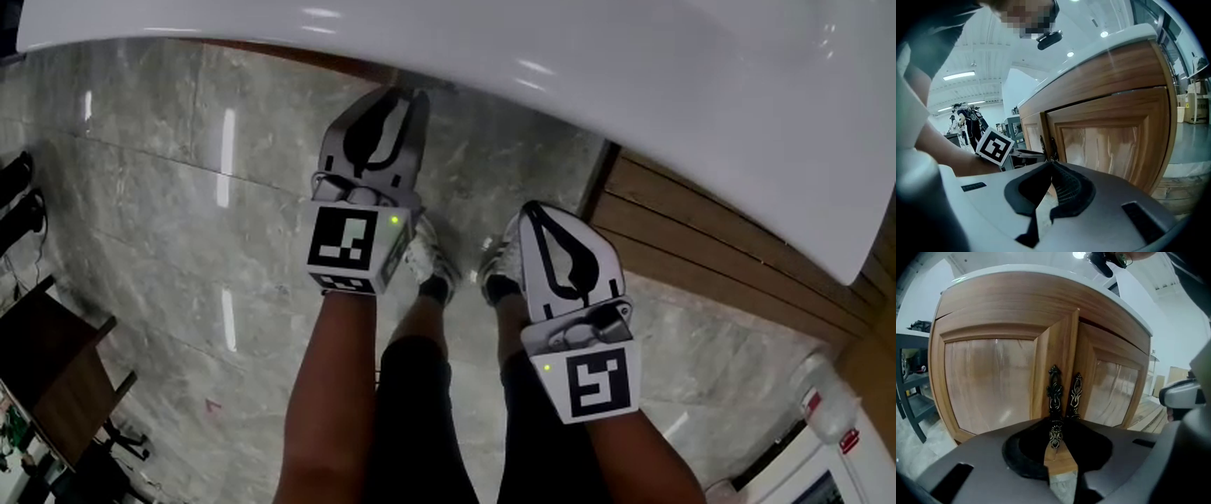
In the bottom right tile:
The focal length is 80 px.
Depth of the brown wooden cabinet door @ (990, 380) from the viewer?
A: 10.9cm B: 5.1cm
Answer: A: 10.9cm
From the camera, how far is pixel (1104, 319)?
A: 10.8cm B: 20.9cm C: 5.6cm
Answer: A: 10.8cm
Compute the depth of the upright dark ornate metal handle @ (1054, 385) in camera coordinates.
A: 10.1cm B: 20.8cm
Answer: A: 10.1cm
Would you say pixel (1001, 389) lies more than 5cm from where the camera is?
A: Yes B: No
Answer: A: Yes
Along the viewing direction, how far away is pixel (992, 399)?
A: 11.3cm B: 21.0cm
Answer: A: 11.3cm
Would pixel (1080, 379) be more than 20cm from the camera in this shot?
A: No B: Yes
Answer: A: No
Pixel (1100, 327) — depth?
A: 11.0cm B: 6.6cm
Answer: A: 11.0cm
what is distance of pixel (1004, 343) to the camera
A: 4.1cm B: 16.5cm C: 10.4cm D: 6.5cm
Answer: C: 10.4cm
